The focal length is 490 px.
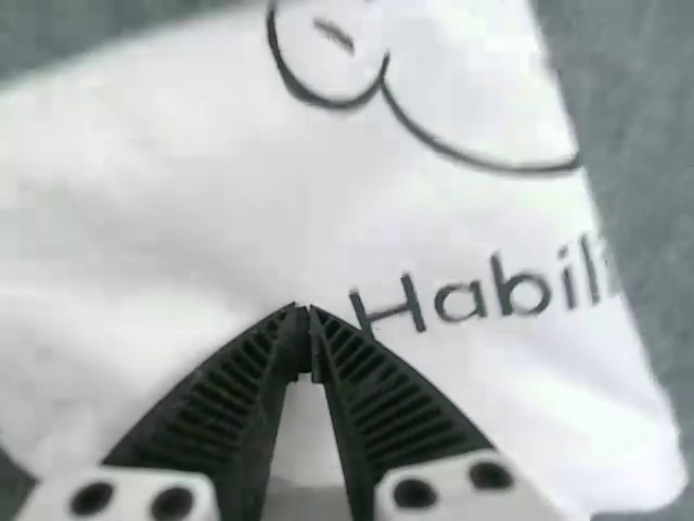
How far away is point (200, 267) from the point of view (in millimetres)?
128

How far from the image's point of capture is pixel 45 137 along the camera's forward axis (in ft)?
0.378

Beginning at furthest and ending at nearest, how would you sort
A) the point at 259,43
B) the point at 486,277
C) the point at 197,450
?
1. the point at 486,277
2. the point at 259,43
3. the point at 197,450

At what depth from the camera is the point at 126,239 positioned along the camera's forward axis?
0.125 meters

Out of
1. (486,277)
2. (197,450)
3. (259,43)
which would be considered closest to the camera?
(197,450)

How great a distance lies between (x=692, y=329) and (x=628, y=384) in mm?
32

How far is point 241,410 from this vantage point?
95mm

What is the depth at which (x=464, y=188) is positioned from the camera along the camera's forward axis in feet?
0.475

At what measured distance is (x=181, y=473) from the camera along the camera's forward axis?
79 mm

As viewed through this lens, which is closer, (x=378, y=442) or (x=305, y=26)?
(x=378, y=442)

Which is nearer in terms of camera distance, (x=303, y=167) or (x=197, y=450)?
(x=197, y=450)

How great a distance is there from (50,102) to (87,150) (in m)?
0.013

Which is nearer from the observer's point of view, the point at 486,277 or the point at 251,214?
the point at 251,214

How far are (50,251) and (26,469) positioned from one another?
2.27 inches

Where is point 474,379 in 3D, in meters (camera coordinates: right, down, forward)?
(0.043, 0.040, 0.157)

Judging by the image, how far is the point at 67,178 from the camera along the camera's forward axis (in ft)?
0.388

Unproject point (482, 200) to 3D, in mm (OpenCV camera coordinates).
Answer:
(42, -16, 147)

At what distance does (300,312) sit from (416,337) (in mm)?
40

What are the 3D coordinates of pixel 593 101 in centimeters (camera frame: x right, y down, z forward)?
(7.6, -4.6, 15.0)

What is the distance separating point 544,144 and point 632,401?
0.101m

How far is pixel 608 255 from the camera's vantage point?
0.162 m

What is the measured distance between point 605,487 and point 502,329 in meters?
0.081

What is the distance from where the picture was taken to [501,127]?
0.471 feet
